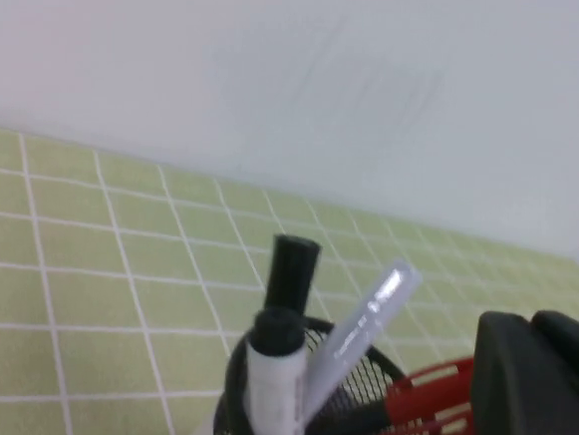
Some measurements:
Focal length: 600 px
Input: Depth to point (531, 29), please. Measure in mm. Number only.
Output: 507
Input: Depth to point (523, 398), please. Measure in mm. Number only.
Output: 82
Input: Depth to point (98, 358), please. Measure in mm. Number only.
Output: 294
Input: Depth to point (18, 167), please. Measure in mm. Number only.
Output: 372
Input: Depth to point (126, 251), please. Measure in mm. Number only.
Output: 362
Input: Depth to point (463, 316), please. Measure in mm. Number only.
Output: 517
